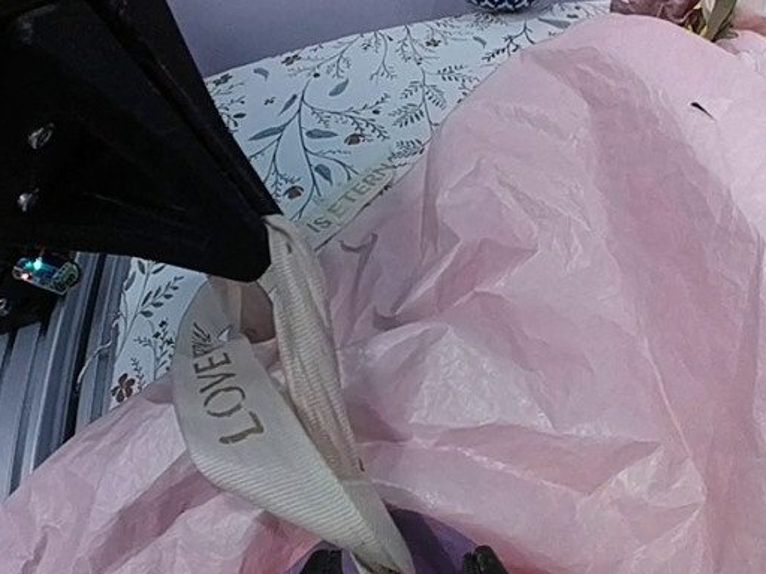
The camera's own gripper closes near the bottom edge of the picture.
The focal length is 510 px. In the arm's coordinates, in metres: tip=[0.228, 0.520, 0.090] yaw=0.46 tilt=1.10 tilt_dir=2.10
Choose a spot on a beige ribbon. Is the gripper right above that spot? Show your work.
Beige ribbon: pixel (235, 399)
Spot straight below the gripper: (403, 570)
Offset right in the image ≈ -0.035 m
Offset up in the image ≈ 0.037 m
Image right, in the arm's axes = (cos(yaw), sin(yaw)) = (cos(0.46), sin(0.46)) = (0.896, 0.444)
Image up, in the arm's axes = (-sin(yaw), cos(yaw)) = (-0.444, 0.896)
Move = offset right × image right + offset up × image up = -0.035 × (0.896, 0.444) + 0.037 × (-0.444, 0.896) = (-0.048, 0.018) m
New position = tip + move = (0.228, 0.520) + (-0.048, 0.018) = (0.180, 0.538) m
Distance to move = √((-0.048)² + 0.018²) = 0.051 m
Lined up (within 0.02 m)? 0.051 ≥ 0.02, so no
